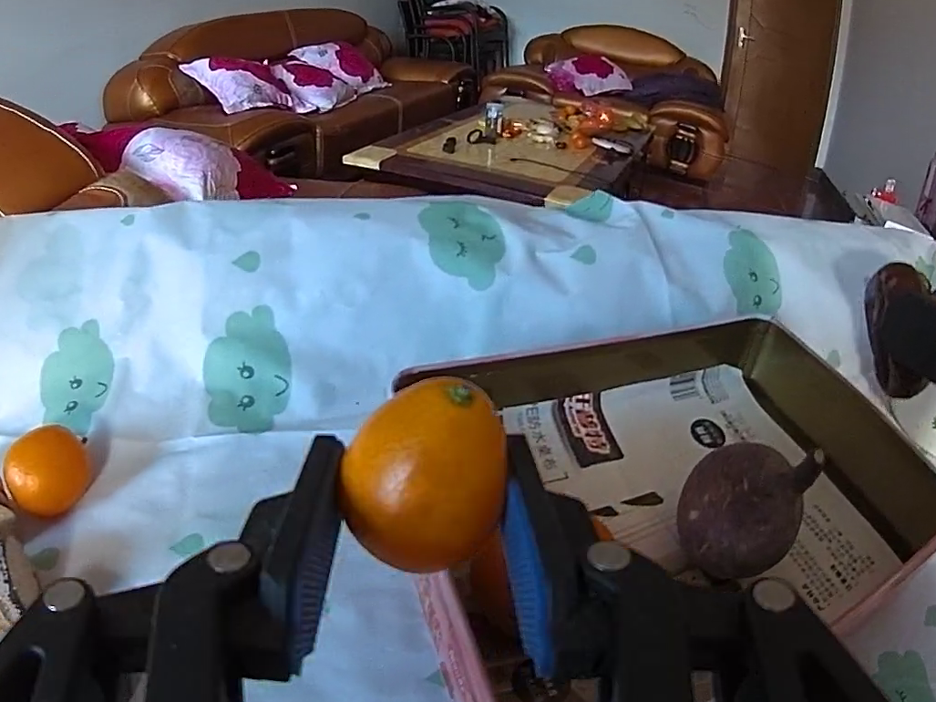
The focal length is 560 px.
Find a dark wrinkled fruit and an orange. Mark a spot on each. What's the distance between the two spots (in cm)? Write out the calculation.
Dark wrinkled fruit: at (740, 504), depth ≈ 15.2 cm
Orange: at (421, 483), depth ≈ 9.4 cm
Difference in the image plane ≈ 10.9 cm
Depth difference = 15.2 − 9.4 = 5.8 cm
Distance = √(difference in the image plane² + depth difference²) = √(10.9² + 5.8²) = 12.3 cm
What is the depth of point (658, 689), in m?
0.050
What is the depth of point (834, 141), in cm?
323.4
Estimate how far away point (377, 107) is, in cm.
261.8
